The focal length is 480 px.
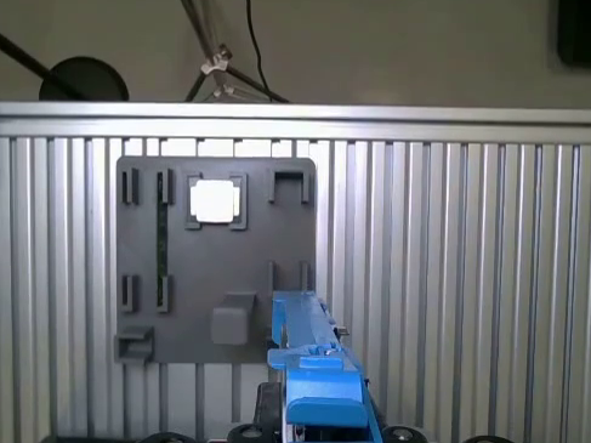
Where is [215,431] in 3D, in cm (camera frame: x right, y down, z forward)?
(-8.4, 22.1, 48.8)

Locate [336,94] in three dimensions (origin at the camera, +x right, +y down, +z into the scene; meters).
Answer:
(0.110, -0.344, 1.338)

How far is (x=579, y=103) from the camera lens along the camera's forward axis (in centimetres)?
137.6

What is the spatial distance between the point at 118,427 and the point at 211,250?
0.694 ft

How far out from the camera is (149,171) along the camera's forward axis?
0.492 m

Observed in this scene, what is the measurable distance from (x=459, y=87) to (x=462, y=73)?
4.2 cm

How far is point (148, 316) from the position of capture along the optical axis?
48.1 cm

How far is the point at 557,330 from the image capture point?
0.517 meters

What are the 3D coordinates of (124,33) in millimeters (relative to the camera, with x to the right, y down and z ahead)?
(-466, -511, 1314)

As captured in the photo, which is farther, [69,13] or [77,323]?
[69,13]

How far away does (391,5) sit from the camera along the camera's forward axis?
136.8 cm

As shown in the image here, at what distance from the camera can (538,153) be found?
20.89 inches

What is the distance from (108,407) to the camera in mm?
482

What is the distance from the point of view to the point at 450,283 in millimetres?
516

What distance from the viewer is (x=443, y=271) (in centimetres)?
51.7

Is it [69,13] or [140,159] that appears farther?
[69,13]

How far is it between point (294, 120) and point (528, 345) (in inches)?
13.57

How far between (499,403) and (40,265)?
1.663 ft

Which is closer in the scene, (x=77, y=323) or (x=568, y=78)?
(x=77, y=323)

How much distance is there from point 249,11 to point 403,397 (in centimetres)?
114.9

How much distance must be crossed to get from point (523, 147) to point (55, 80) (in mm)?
1024
